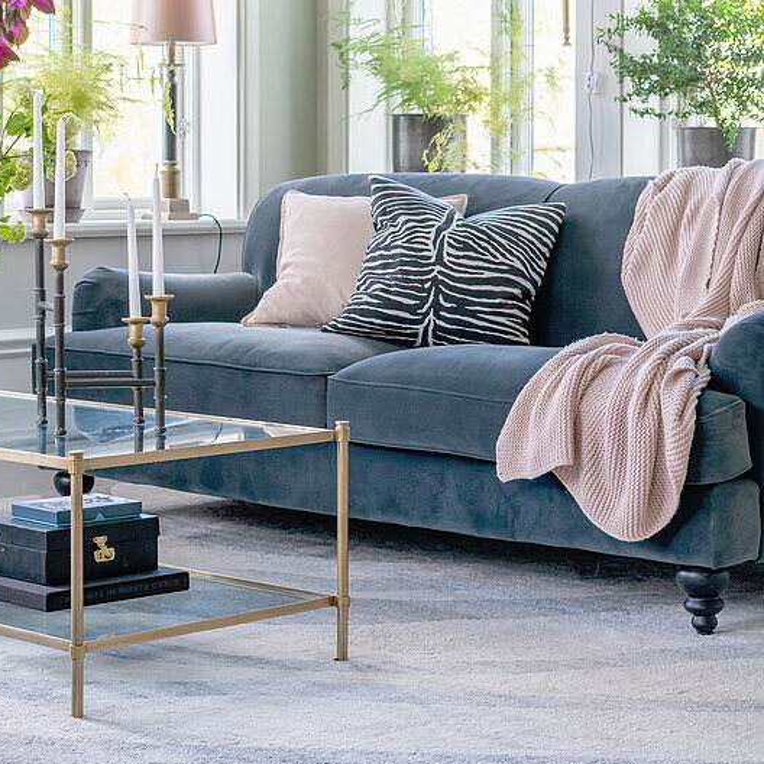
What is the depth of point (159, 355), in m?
3.53
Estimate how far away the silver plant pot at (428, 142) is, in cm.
600.0
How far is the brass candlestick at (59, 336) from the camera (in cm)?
360.2
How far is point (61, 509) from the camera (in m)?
3.47
